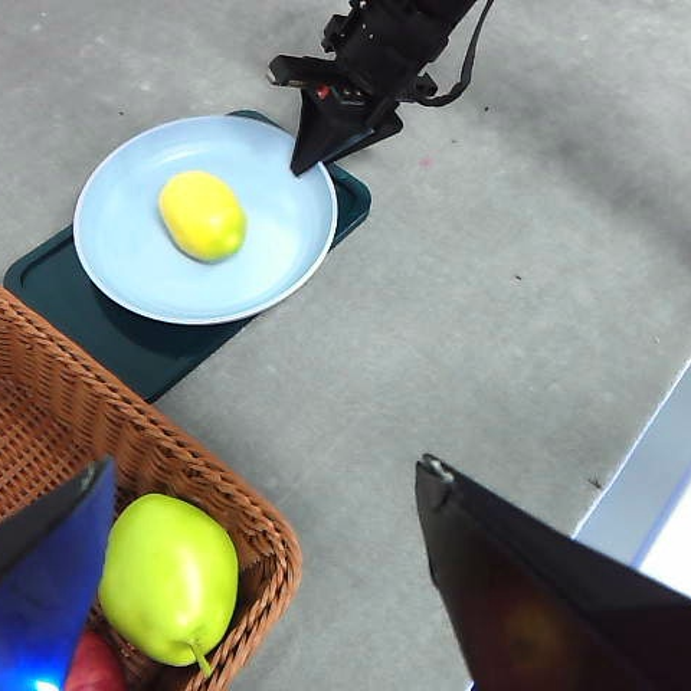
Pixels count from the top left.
To widen the gap between the lemon and the red apple at (94, 665) by moving only the red apple at (94, 665), should it be shoved right or left in the image? Left.
Swiping the lemon toward the gripper: left or right, from the camera's view? Right.
Is the gripper's horizontal pixel coordinate smaller or larger than the red apple at (94, 665)'s, when x is measured from the left edge of the camera image? Larger.
To crop the lemon out of the photo while keeping the red apple at (94, 665), which edge should you trim from: top or bottom? Top.
If the gripper ignored the item closer to the image's top edge, which of the lemon or the red apple at (94, 665) would it pick? The red apple.
Which of the image's two halves, right or left, should you print if you want the green apple at (167, 586) out of the print? Right.
